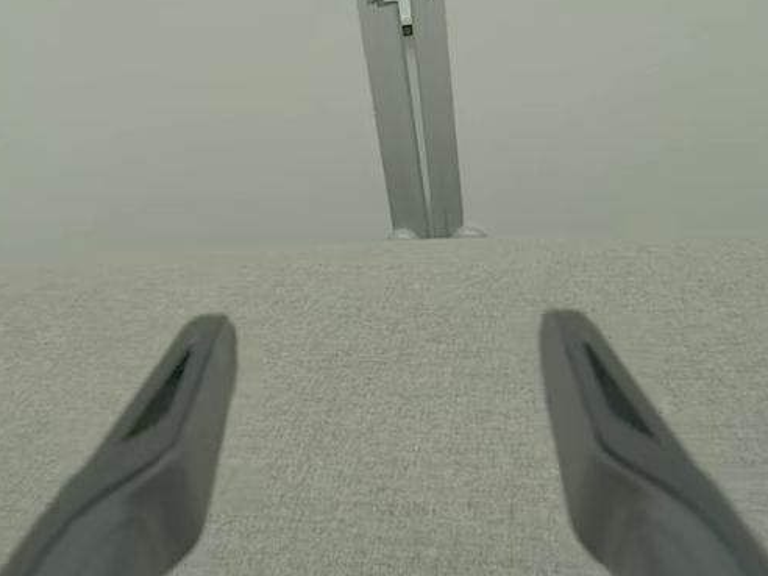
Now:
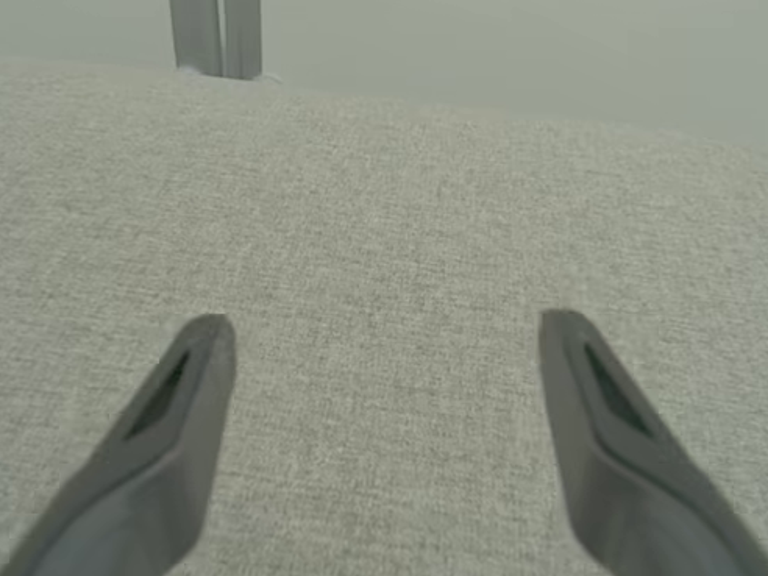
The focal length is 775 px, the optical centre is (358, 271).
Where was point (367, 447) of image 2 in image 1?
[694, 461]
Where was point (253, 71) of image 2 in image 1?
[456, 223]
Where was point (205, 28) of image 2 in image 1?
[414, 195]
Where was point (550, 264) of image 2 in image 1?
out of view
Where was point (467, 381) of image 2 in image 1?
[747, 417]
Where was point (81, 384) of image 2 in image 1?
[497, 443]
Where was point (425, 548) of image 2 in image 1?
[753, 513]
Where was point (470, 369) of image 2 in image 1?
[746, 409]
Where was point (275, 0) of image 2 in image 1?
[470, 166]
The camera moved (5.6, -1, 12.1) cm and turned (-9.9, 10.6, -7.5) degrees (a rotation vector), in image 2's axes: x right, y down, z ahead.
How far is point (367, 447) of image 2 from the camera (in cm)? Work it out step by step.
In image 1: (694, 461)
Lens distortion: small
Corrected for the turn = (694, 461) rotated by (9.9, -10.6, 7.5) degrees = (511, 346)
Disparity in x = 511 - 367 = 144 px
Pixels from centre = 511 - 358 = 153 px
Depth = (focal length * move right - pixels from centre * move ahead) / disparity = (775 * 5.6 - 153 * 12.1) / 144 = (4340 - 1851.3) / 144 = 2488.7 / 144 = 17.3 cm
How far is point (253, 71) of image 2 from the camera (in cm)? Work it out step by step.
In image 1: (456, 223)
Lens distortion: small
Corrected for the turn = (456, 223) rotated by (9.9, -10.6, 7.5) degrees = (327, 91)
Disparity in x = 327 - 253 = 74 px
Pixels from centre = 327 - 358 = -31 px
Depth = (focal length * move right - pixels from centre * move ahead) / disparity = (775 * 5.6 - (-31) * 12.1) / 74 = (4340 - (-375.1)) / 74 = 4715.1 / 74 = 63.7 cm
